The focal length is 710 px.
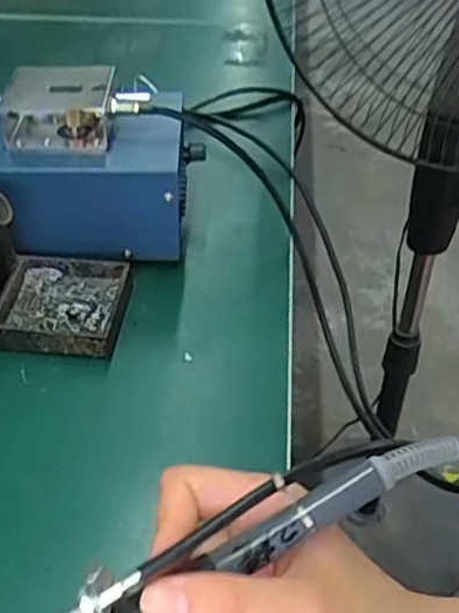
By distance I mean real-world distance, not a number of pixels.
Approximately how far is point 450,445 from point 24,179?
30.5cm

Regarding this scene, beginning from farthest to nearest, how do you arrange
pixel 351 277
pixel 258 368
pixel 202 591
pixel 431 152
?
pixel 351 277 > pixel 431 152 > pixel 258 368 > pixel 202 591

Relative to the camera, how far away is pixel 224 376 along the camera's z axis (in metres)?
0.405

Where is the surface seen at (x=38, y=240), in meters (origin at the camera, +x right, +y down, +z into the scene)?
(-0.123, -0.042, 0.464)

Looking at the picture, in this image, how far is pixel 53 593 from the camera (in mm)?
291

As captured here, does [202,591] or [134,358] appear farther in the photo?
[134,358]

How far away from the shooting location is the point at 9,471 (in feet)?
1.118

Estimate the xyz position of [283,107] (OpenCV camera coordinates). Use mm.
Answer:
(46, -172, 674)

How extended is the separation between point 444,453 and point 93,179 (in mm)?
281

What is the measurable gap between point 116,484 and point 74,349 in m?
0.098

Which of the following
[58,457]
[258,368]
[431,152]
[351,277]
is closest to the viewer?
[58,457]

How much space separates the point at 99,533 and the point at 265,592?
12.4cm

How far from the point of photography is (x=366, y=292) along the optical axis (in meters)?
1.793

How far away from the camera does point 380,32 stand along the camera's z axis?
63.4 centimetres

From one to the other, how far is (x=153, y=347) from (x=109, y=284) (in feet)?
0.190

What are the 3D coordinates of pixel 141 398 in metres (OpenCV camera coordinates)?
(-0.049, 0.051, 0.389)

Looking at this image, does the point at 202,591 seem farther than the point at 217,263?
No

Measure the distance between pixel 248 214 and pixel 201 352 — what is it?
15.0 centimetres

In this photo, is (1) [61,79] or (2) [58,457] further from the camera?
(1) [61,79]

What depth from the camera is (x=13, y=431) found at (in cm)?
36.3

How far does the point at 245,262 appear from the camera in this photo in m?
0.503

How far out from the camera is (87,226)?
1.521 feet

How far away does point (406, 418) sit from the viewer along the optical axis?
1434 millimetres
